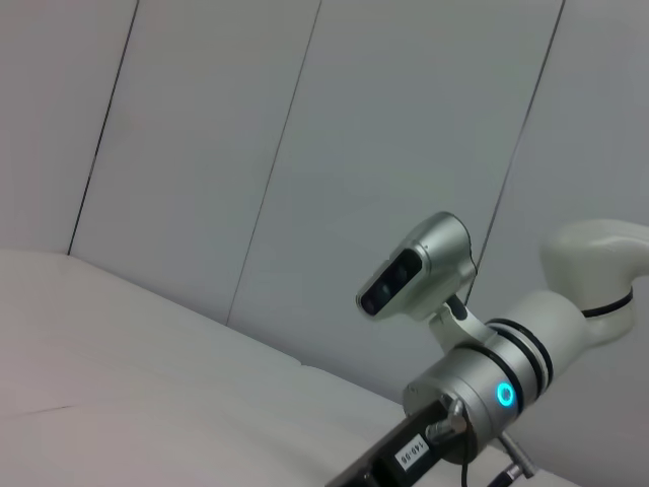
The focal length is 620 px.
Measured from the camera, the spot at column 109, row 51 is 1219 millimetres away.
Along the camera's viewing axis, the spot at column 35, row 259 is 1142 millimetres out.
The spot at column 223, row 265 has a depth from the camera of 1132 millimetres.
The spot at column 205, row 265 appears at a camera distance of 1150 millimetres.
From the lens, the spot at column 201, row 47 is about 1179 millimetres away.
From the lens, the spot at column 291, row 322 is about 1065 millimetres away.
The spot at column 267, row 162 has a depth from the camera of 1107 millimetres.
